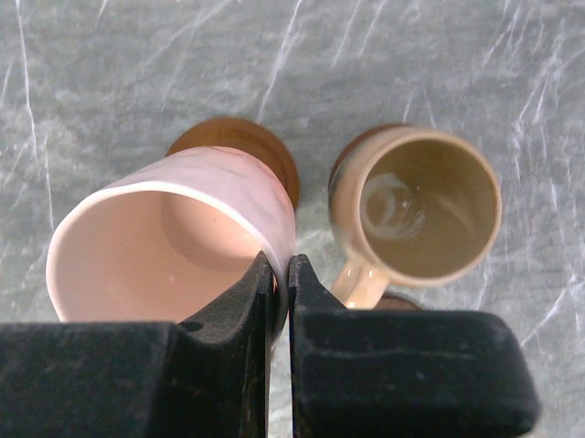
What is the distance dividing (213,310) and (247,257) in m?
0.120

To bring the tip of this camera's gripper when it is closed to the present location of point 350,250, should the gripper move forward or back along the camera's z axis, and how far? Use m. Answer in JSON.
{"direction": "forward", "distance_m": 0.067}

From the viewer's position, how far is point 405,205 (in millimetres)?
286

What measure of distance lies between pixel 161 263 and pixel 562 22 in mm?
358

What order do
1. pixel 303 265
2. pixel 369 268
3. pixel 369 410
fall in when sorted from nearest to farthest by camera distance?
1. pixel 369 410
2. pixel 303 265
3. pixel 369 268

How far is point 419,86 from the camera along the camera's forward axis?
292 millimetres

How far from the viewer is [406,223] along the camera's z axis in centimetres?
28.6

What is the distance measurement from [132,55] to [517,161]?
12.86 inches

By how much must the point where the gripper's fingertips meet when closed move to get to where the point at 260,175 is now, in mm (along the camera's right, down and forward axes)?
(-14, -35, 13)

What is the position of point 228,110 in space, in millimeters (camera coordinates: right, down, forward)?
(-57, -85, 290)

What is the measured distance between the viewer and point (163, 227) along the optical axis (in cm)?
18.5

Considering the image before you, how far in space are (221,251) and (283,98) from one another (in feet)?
0.482

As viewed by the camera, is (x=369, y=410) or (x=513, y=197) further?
(x=513, y=197)

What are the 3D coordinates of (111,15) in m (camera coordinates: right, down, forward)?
(-0.151, -0.161, 0.286)

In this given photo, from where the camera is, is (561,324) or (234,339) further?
(561,324)

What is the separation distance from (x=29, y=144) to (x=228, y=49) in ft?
0.586

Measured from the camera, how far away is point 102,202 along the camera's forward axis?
0.127 metres

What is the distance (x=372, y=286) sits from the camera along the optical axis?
210mm

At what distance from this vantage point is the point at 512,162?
29.6 cm

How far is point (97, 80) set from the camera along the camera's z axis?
0.287 meters

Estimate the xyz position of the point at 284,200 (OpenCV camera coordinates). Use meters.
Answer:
(-0.007, -0.008, 0.174)

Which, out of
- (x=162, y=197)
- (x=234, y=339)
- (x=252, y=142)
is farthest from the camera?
(x=252, y=142)

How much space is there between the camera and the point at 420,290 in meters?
0.298

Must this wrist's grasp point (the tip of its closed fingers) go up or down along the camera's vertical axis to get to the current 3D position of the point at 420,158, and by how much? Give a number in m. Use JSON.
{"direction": "up", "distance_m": 0.054}

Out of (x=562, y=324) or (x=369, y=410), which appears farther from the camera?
(x=562, y=324)

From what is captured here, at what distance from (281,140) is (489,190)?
15.8 centimetres

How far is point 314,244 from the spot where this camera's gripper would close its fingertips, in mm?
146
